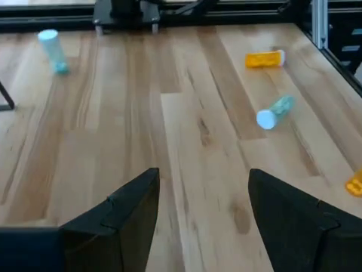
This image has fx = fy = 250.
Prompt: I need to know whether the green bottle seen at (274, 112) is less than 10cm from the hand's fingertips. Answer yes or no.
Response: no

